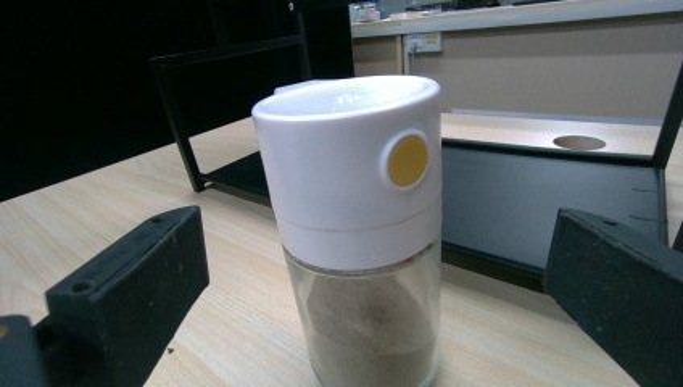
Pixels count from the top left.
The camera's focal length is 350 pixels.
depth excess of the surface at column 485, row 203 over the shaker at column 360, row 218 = 172 mm
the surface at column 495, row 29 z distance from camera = 1372 mm
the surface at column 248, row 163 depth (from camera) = 404 mm
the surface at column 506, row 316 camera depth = 184 mm
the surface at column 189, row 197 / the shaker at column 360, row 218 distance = 309 mm
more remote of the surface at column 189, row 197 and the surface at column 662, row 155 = the surface at column 189, row 197
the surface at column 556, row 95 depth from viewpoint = 1353 mm
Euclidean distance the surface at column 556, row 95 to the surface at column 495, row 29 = 352 mm
